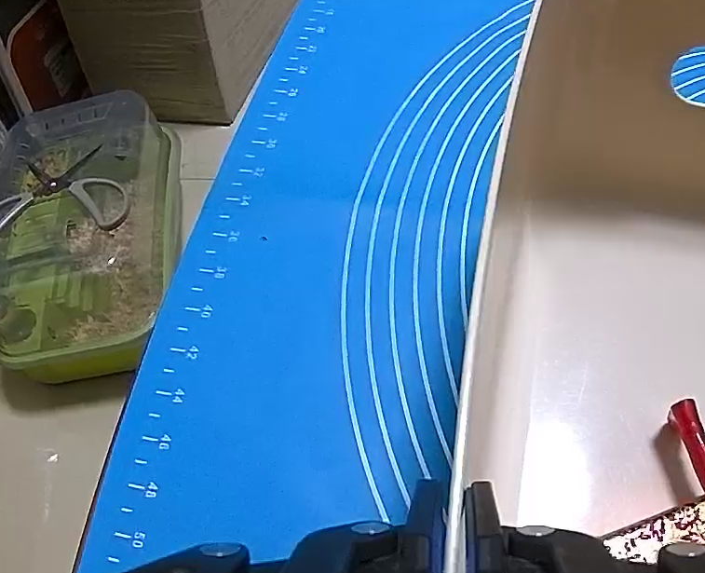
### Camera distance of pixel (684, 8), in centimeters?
22.7

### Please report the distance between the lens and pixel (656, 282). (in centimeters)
28.0

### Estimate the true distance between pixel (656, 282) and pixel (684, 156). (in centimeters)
5.8

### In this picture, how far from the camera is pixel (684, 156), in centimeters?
27.7

